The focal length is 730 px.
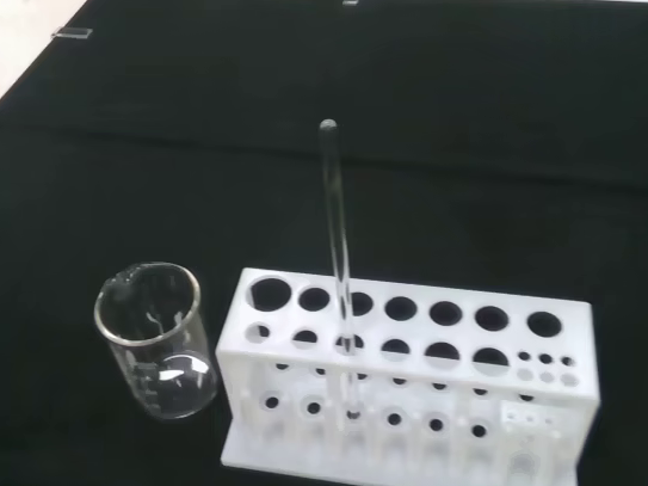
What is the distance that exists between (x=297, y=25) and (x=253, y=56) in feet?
0.274

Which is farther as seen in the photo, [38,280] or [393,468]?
[38,280]

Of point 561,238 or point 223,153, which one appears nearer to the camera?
point 561,238

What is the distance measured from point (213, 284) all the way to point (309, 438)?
0.555 feet

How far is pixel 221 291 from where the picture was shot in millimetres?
605

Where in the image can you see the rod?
(339, 252)

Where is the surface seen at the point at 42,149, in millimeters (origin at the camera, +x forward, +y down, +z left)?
(751, -96, 289)

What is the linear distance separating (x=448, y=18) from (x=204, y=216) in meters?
0.424

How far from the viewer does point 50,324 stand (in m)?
0.591

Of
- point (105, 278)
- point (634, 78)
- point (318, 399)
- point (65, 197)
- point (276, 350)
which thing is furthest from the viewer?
point (634, 78)

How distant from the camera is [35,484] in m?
0.496

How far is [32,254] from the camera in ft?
2.122

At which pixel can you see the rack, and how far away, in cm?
(406, 389), 52.2 cm

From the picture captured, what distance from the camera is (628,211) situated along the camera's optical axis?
25.41 inches

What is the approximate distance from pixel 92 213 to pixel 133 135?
11.7 centimetres

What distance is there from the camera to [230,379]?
0.477 meters

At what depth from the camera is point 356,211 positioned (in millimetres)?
663

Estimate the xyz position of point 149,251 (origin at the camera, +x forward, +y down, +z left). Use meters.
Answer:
(0.642, 0.007, 0.153)

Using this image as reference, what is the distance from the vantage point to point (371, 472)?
19.02 inches
